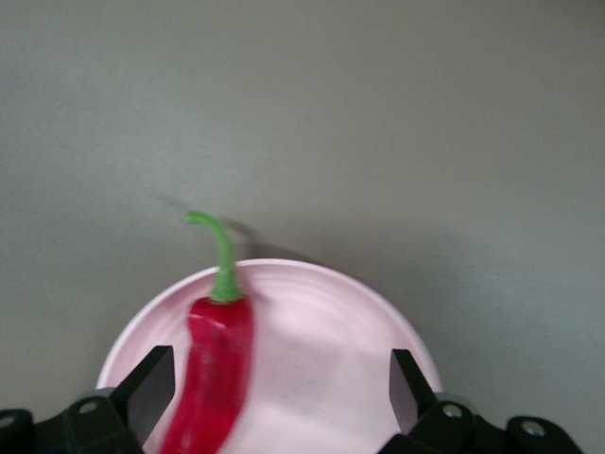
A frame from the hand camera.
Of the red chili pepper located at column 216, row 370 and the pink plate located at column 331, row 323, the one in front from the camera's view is the red chili pepper.
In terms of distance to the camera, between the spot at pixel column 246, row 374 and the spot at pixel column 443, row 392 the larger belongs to the spot at pixel column 443, row 392.
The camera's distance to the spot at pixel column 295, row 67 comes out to 22 cm.
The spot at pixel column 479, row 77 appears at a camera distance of 23 cm.
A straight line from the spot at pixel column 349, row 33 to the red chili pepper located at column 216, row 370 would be 21 cm long.
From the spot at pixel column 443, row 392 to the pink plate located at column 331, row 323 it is 9 cm.
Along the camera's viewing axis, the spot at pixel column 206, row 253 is 23 cm out.
